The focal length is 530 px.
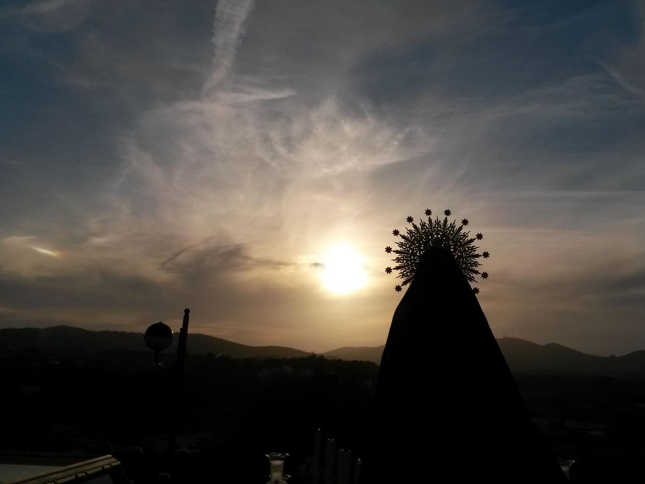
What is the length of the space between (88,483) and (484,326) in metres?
5.08

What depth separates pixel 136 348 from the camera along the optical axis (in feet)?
218

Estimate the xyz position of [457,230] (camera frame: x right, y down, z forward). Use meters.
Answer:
(1.45, -0.12, 5.60)

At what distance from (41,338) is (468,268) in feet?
233

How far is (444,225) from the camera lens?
568 centimetres

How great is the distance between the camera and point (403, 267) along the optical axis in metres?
5.78

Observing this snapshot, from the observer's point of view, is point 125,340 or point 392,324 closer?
point 392,324

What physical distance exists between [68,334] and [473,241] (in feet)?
244

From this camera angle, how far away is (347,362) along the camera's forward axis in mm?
54592

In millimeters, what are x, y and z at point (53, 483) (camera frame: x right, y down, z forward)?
(-2688, 2438, 5563)

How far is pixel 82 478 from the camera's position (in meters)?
6.29

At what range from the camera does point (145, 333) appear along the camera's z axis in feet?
29.3

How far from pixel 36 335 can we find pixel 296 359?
31466mm

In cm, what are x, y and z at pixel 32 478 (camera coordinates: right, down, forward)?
(-285, 233, 546)

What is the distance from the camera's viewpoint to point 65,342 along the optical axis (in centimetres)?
6803

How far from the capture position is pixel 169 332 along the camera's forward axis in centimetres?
910

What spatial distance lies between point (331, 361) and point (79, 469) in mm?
51727

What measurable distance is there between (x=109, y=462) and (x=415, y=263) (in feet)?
15.6
